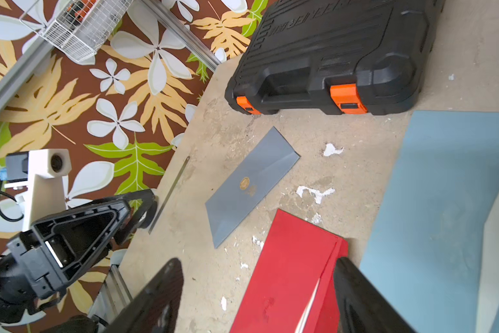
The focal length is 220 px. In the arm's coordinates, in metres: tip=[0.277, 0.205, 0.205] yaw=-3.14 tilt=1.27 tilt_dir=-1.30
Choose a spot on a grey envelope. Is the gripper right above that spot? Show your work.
Grey envelope: pixel (271, 158)
Going straight down, the gripper lands at: (388, 311)
Gap right in the picture ~ -0.123 m
Gap up in the picture ~ 0.223 m
Picture right, in the arm's axes = (cos(yaw), sin(yaw)) = (cos(-3.14), sin(-3.14)) = (-1.000, -0.002)
Picture up, in the arm's axes = (-sin(yaw), cos(yaw)) = (0.002, -1.000)
Move = gap right * picture right + gap up * picture up = -0.123 * (-1.000, -0.002) + 0.223 * (0.002, -1.000) = (0.123, -0.223) m
Target = tip + move = (0.277, 0.205) + (0.123, -0.223) = (0.400, -0.018) m
Length of the move = sqrt(0.123**2 + (-0.223)**2) = 0.255 m
Lined up (within 0.02 m)? 0.255 >= 0.02, so no
